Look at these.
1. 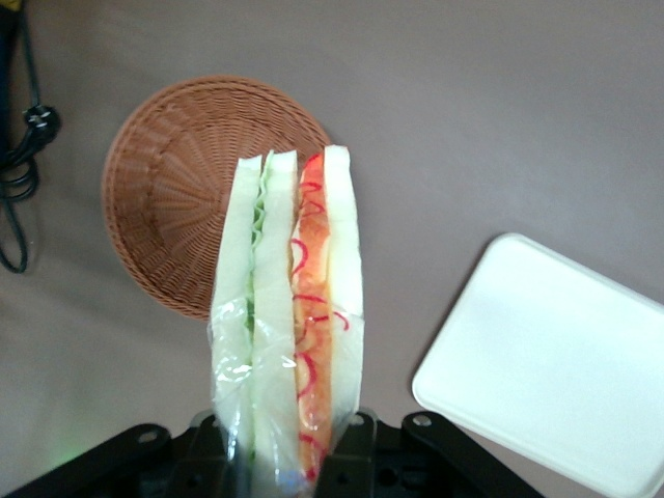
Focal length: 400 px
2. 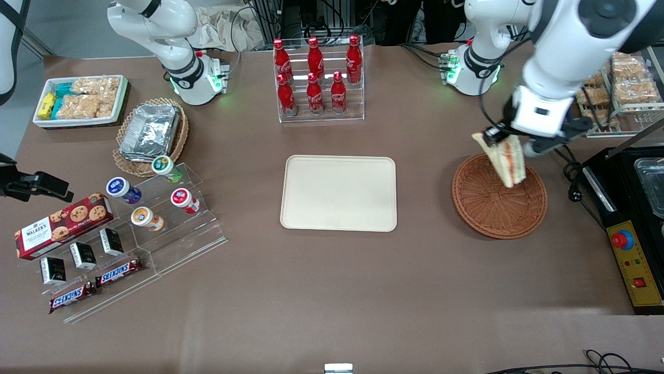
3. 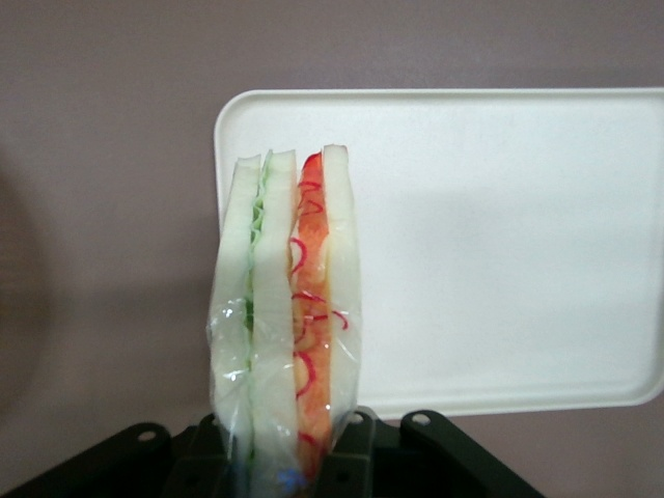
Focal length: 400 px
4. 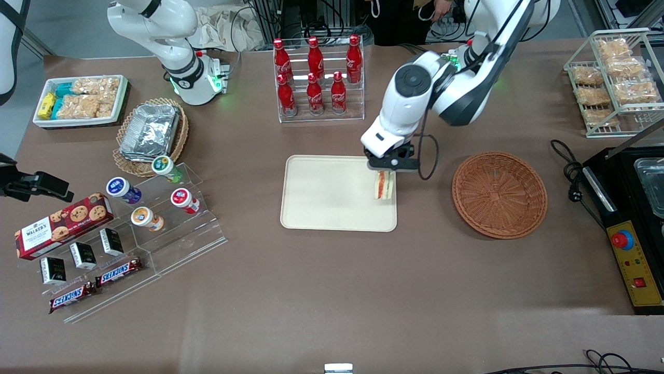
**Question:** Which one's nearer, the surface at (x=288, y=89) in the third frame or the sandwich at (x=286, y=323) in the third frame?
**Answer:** The sandwich at (x=286, y=323) in the third frame, it seems.

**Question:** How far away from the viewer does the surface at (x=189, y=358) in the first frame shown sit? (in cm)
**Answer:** Its depth is about 57.3 centimeters.

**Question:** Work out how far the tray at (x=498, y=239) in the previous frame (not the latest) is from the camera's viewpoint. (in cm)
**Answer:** It's about 33.6 centimeters away.

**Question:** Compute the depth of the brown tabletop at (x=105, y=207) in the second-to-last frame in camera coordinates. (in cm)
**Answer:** Around 31.8 centimeters.

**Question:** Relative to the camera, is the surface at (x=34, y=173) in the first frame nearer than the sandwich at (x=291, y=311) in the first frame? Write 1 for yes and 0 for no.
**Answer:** 0

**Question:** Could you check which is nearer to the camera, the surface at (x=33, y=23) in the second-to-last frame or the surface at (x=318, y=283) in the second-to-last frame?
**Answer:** Looks like the surface at (x=318, y=283) in the second-to-last frame.

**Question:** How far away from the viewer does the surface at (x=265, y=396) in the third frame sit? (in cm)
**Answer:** 10.8 centimeters.

